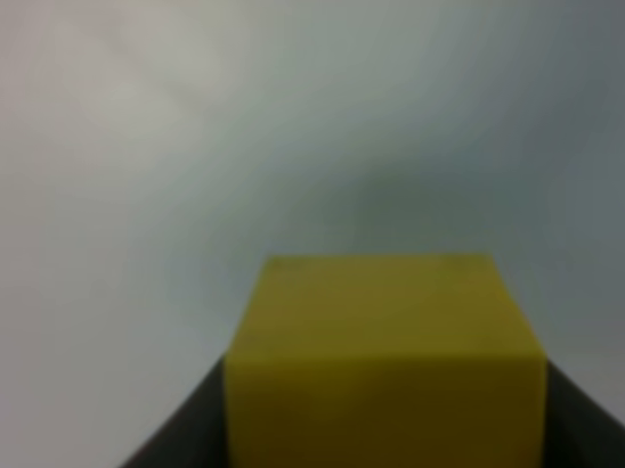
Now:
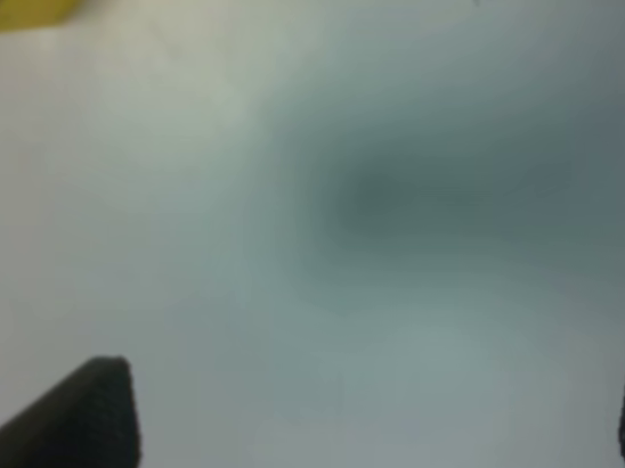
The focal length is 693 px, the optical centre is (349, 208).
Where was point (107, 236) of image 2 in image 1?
out of view
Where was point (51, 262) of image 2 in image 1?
out of view
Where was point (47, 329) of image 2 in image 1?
out of view
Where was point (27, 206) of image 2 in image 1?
out of view
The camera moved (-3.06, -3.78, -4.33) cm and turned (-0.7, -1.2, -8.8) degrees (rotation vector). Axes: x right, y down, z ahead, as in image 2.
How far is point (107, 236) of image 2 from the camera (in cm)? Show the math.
In image 1: out of view, so can't triangulate
Depth ≈ 21.0 cm
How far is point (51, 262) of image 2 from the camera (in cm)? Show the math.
In image 1: out of view, so can't triangulate
Depth ≈ 21.3 cm
